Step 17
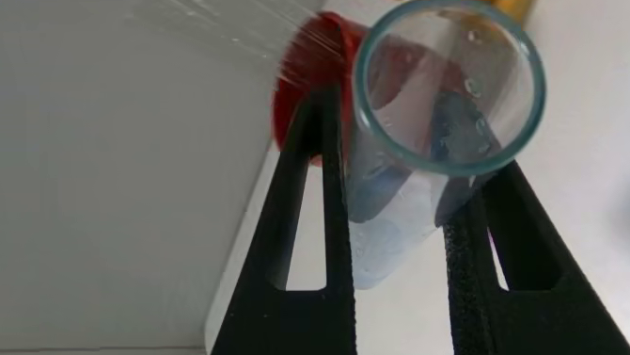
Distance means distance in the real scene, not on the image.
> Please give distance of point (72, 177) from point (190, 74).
12.9 centimeters
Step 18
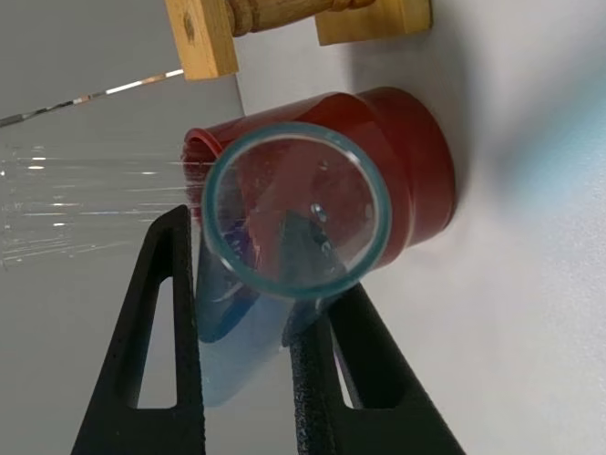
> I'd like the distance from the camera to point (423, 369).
32.6 centimeters
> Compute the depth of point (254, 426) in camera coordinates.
52.5 centimeters
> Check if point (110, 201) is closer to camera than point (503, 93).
No
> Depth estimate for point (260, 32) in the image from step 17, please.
50.7 centimeters
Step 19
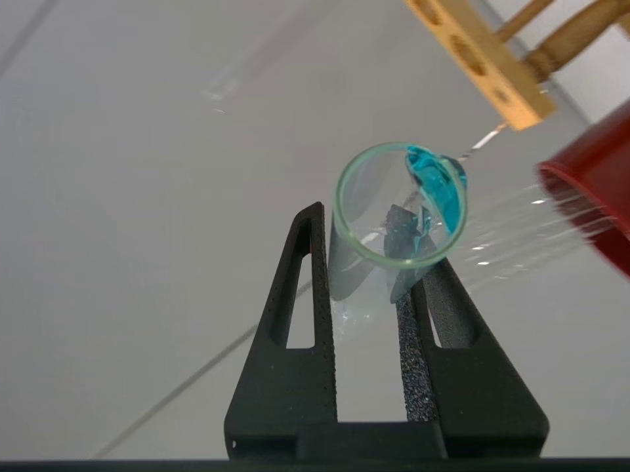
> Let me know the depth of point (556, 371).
40.7 centimeters
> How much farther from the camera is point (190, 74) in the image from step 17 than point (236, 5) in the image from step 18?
29.4 centimeters
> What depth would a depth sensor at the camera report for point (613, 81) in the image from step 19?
28.4 centimeters
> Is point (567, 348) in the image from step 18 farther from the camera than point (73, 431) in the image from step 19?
No
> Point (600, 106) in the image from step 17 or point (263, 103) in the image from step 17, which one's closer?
Point (600, 106) in the image from step 17
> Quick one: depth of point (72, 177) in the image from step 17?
50.6 centimeters
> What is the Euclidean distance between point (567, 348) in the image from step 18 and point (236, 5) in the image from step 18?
16.7 centimeters
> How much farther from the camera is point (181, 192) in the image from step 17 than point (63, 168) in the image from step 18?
16.9 centimeters
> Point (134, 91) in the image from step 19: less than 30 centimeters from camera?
No
